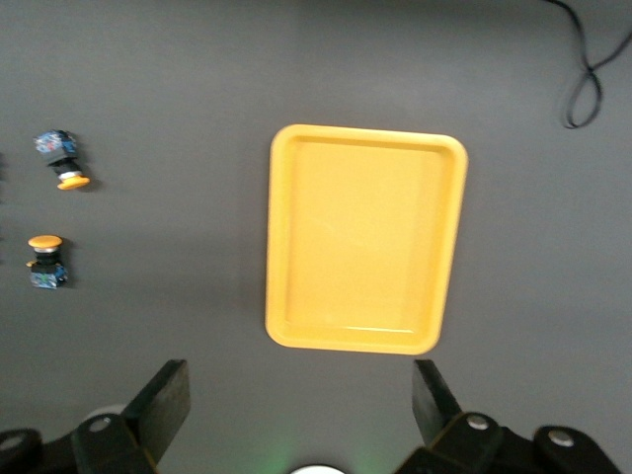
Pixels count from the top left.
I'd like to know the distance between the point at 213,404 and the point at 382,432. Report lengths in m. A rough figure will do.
0.30

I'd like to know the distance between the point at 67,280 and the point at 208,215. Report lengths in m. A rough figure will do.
0.26

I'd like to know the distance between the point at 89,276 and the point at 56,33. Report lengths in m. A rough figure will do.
0.35

